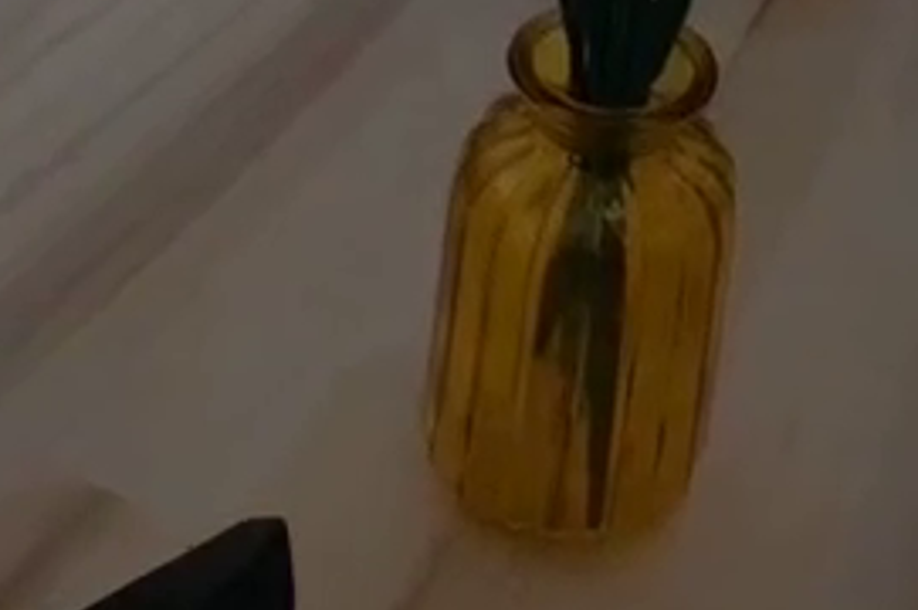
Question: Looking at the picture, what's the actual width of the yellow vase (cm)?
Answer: Just about 5.7 cm.

